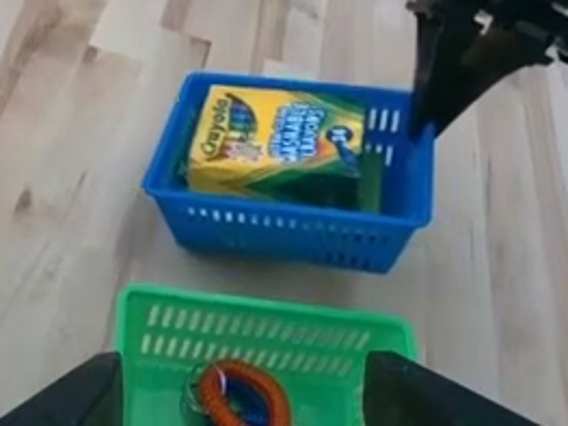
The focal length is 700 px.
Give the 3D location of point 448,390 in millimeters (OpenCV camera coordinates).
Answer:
(21, 23, 92)

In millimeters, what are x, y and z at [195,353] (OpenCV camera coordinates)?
(-48, 75, 368)

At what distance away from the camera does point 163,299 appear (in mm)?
337

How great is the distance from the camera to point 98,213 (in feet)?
1.379

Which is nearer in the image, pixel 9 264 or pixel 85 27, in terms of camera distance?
pixel 9 264

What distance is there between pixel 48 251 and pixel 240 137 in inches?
5.17

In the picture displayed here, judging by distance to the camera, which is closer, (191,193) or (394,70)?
(191,193)

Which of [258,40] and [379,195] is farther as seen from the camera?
[258,40]

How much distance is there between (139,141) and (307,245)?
0.143 meters

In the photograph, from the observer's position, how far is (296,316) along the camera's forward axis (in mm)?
358

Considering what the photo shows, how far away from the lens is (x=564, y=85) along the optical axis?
2.174 feet

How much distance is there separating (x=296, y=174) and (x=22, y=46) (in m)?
0.228

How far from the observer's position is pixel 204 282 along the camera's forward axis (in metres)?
0.416

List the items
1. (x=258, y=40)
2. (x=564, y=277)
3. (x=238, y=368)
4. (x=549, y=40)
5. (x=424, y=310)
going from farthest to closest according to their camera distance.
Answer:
(x=258, y=40) → (x=564, y=277) → (x=424, y=310) → (x=549, y=40) → (x=238, y=368)

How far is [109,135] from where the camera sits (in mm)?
461

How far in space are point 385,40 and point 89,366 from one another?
0.564 m

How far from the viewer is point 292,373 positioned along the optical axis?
0.388 meters

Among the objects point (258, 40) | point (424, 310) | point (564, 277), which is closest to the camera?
point (424, 310)

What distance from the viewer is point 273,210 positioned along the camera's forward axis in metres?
0.380

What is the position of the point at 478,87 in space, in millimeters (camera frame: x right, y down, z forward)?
(108, -70, 421)

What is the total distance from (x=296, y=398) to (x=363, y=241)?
95 millimetres

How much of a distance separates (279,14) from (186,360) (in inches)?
13.31

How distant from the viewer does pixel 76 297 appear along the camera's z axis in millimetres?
381
